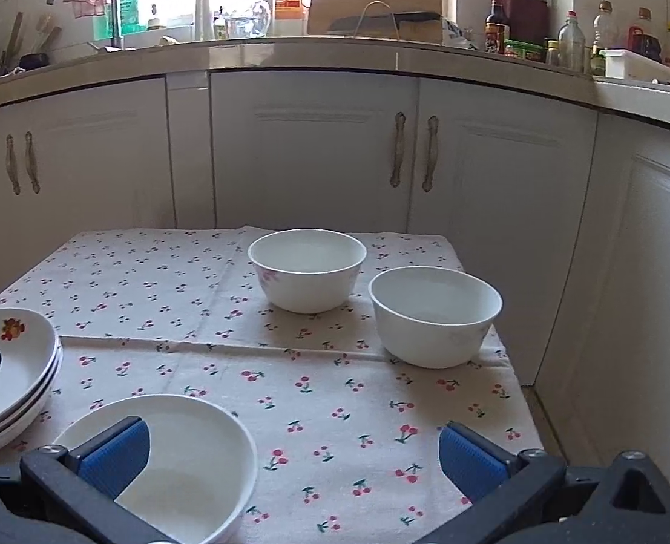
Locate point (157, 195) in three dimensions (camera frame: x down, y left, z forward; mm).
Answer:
(-159, 351, 849)

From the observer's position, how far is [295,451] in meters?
0.264

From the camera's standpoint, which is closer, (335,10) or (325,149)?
(325,149)

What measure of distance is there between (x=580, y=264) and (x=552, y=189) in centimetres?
17.0

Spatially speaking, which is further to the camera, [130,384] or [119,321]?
[119,321]

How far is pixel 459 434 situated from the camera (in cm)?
11.5

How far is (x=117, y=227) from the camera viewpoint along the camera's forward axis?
87.6cm

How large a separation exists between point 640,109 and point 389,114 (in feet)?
1.457

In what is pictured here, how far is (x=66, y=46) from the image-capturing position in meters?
1.117

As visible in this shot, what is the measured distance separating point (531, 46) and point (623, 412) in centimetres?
86.8

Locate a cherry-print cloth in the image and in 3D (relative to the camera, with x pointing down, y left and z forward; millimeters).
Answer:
(166, 292), at (20, 178, 457)

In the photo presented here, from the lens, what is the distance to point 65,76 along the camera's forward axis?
0.700 meters

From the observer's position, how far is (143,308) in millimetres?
423

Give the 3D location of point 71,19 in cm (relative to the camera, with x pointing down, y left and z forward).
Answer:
(-82.9, 79.8, 108.2)

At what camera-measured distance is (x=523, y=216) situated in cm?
85.2

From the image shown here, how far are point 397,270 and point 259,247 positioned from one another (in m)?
0.139

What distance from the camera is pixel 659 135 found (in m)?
0.566

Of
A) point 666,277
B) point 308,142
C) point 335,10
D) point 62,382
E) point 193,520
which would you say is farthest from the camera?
point 335,10
